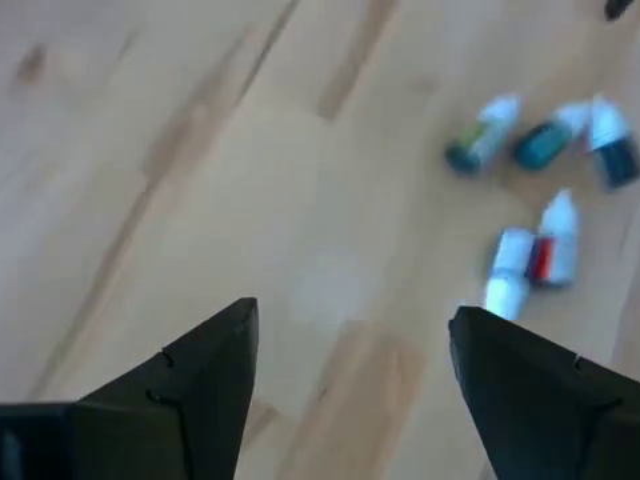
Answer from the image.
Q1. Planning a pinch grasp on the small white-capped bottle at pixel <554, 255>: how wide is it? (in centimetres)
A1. 1.9cm

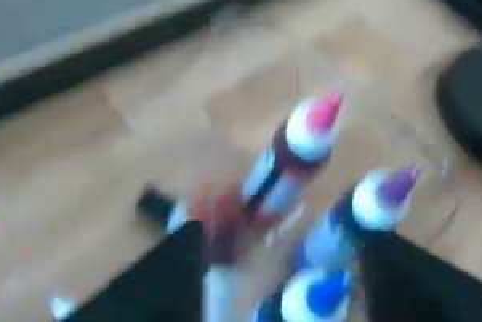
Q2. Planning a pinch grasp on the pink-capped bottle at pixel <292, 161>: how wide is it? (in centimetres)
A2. 3.4cm

